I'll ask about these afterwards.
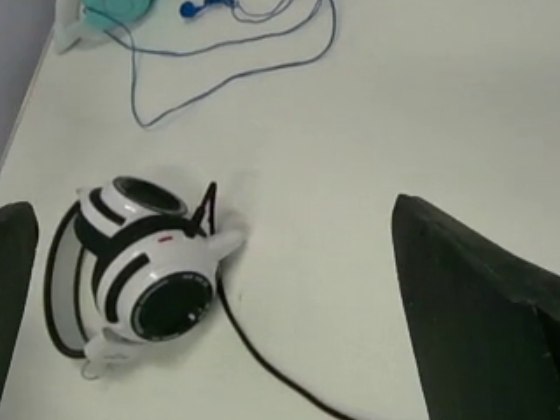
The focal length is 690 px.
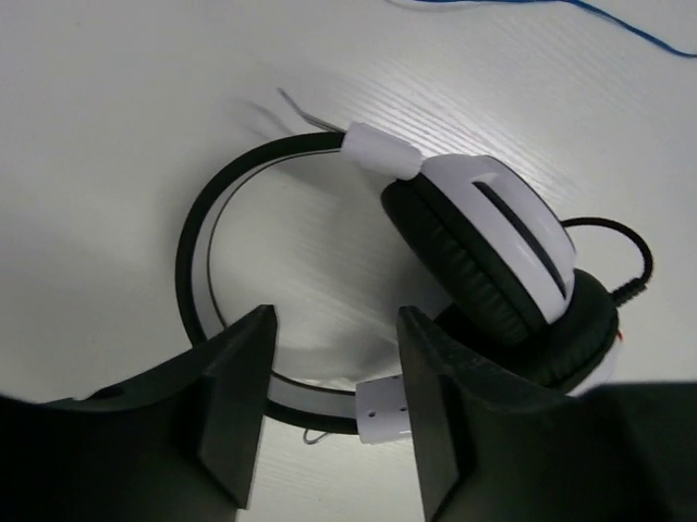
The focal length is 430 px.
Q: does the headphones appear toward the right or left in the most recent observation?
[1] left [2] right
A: [2] right
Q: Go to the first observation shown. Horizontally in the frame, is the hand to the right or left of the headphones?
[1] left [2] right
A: [2] right
